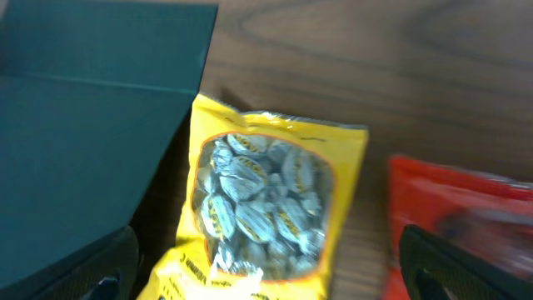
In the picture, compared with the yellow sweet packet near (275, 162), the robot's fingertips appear lower.
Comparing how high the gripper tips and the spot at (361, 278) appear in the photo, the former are higher.
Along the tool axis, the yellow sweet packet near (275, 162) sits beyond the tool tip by 6.7 centimetres.
